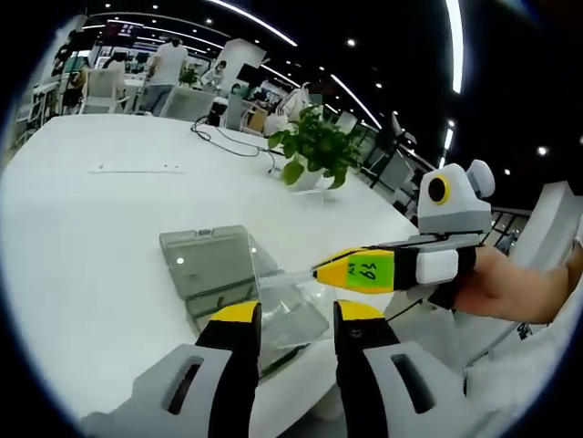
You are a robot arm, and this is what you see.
the surface at (390, 145)/the surface at (152, 230) farther from lens: The surface at (390, 145)
more remote of the surface at (241, 161) and the surface at (189, 153): The surface at (241, 161)
camera-to-surface at (308, 245) distance: 464 millimetres
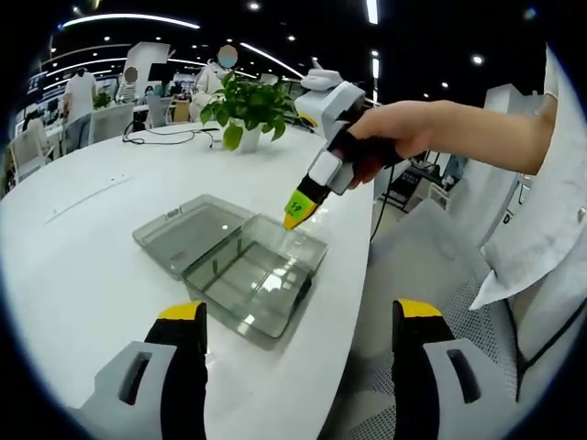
the surface at (356, 254)/the surface at (245, 196) farther from lens: The surface at (245, 196)
more remote of the surface at (285, 102) and the surface at (337, 185): The surface at (285, 102)
camera-to-surface at (174, 258) distance: 194 millimetres
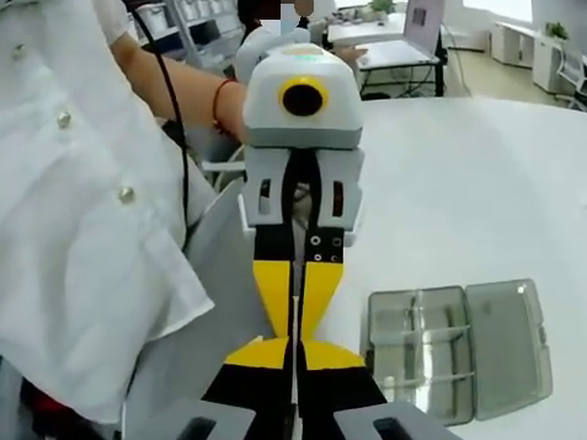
the surface at (71, 213)/the surface at (108, 127) farther from lens: The surface at (108, 127)
more remote of the surface at (284, 124) and the surface at (506, 231): The surface at (506, 231)
camera-to-surface at (431, 146) distance: 493 millimetres
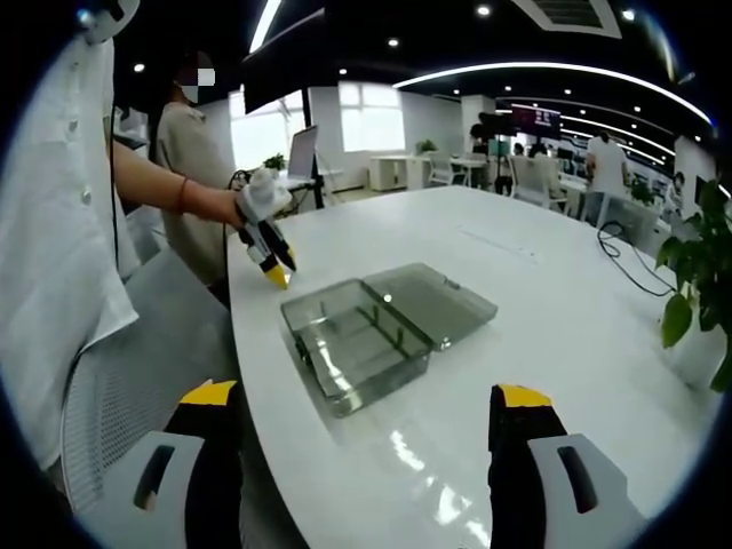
the surface at (335, 406)/the surface at (268, 256) farther from lens: The surface at (268, 256)
more remote of the surface at (172, 200) and the surface at (567, 207): The surface at (567, 207)
camera-to-surface at (527, 197) distance: 1655 millimetres
